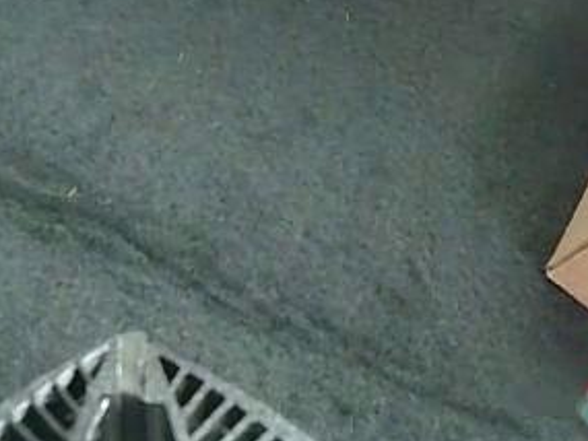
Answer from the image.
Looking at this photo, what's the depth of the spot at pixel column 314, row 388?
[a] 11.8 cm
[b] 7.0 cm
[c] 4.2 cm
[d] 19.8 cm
[d]
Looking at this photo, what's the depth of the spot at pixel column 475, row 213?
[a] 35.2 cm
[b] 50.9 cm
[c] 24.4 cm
[c]
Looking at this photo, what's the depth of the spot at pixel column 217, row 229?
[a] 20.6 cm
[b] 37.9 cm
[a]
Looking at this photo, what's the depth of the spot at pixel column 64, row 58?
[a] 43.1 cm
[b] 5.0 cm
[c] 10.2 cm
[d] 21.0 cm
[d]
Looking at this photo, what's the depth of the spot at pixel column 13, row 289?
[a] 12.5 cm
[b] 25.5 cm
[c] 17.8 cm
[c]
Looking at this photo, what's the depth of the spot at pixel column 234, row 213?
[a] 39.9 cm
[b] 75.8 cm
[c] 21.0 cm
[c]
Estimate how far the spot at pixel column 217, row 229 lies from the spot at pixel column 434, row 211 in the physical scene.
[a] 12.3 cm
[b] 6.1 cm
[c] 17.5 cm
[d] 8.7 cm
[b]
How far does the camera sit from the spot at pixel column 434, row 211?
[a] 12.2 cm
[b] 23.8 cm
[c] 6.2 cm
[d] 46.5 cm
[b]
